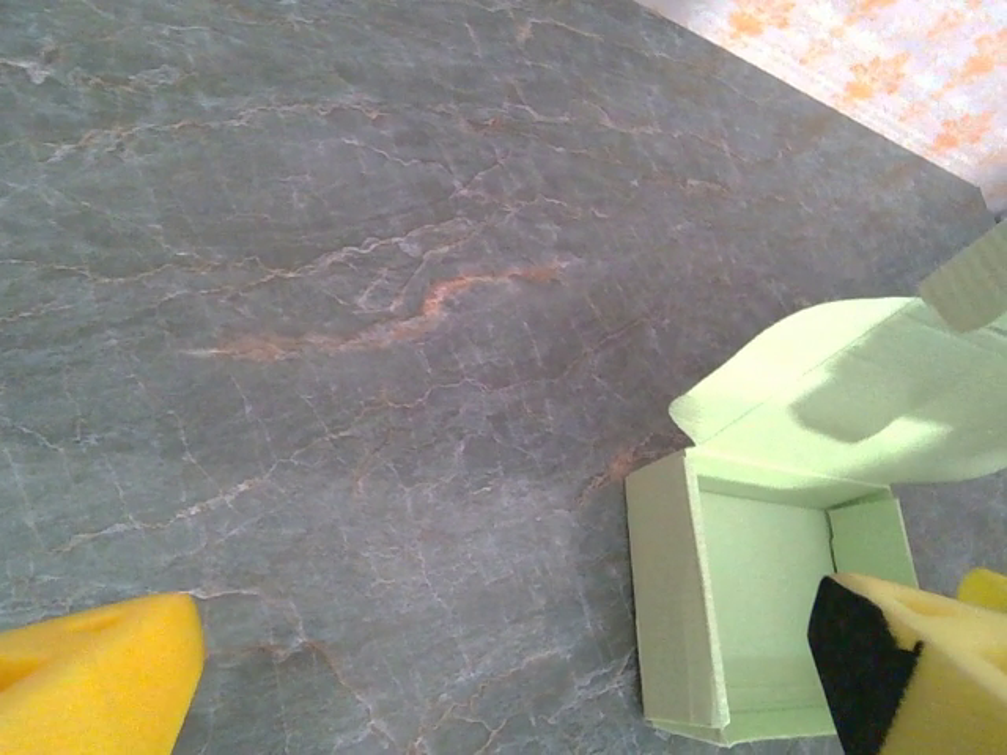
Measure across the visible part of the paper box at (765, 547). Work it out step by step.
Physical size: about 19.1 cm
Endpoints: (652, 721), (953, 260)
Apparent size = sqrt((953 - 652)^2 + (721 - 260)^2) = 551 px
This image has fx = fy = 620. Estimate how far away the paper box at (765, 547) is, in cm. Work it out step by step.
Depth = focal length * physical size / apparent size = 620 * 19.1 / 551 = 21.5 cm
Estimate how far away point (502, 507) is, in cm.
25.0
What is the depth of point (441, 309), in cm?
26.8
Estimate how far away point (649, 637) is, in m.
0.250
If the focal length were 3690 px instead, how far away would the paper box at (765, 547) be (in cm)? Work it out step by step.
Depth = focal length * physical size / apparent size = 3690 * 19.1 / 551 = 127.9 cm
